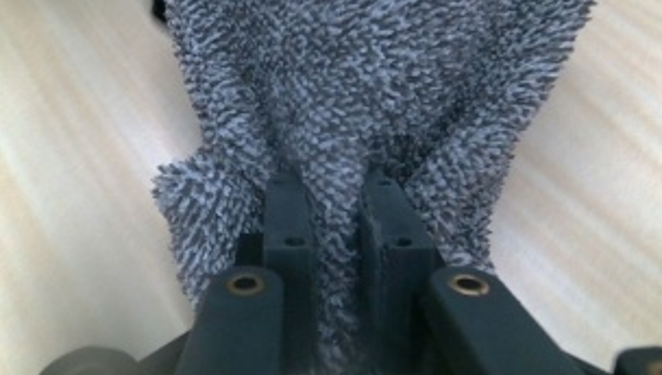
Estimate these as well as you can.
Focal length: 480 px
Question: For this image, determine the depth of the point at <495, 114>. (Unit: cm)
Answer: 9.3

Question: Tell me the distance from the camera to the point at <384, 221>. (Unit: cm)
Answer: 7.6

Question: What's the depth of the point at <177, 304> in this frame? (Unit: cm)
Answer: 11.7

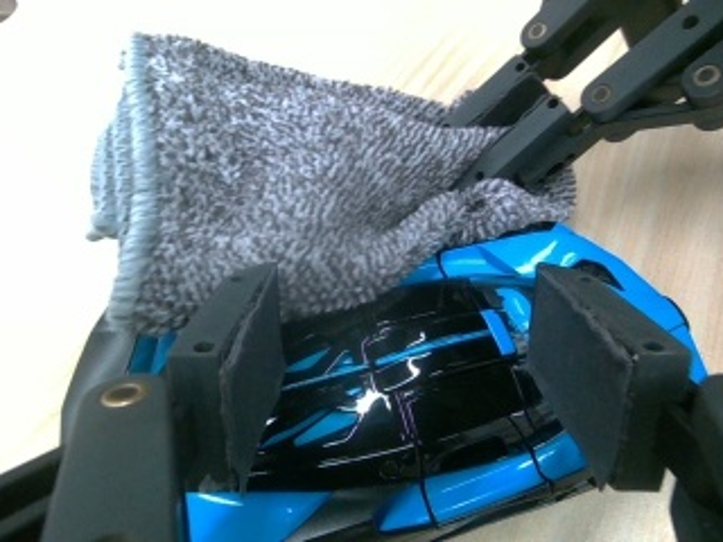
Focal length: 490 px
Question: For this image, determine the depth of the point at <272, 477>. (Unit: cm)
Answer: 8.3

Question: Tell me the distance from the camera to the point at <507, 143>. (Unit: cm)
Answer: 13.6

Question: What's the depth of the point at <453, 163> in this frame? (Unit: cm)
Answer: 13.6

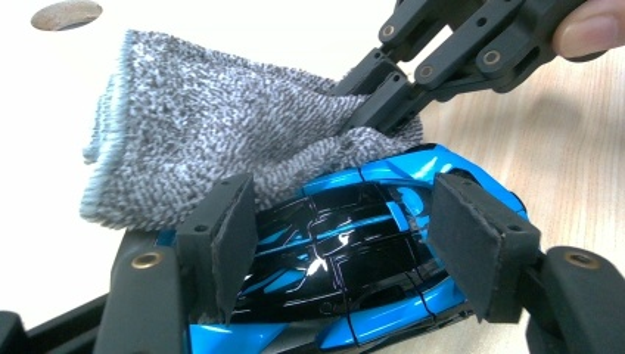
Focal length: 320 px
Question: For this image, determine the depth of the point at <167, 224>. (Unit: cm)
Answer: 9.1

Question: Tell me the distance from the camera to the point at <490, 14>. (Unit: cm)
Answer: 11.5

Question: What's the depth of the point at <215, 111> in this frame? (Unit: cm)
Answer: 12.1

